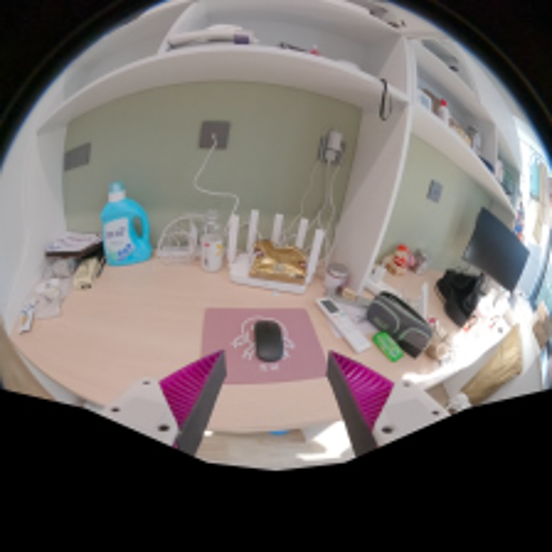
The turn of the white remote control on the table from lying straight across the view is 65°.
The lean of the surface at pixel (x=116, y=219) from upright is 2°.
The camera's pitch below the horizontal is 33°.
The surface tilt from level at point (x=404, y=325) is 80°.
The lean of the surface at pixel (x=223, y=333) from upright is 88°.
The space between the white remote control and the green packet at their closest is 0.028 meters.
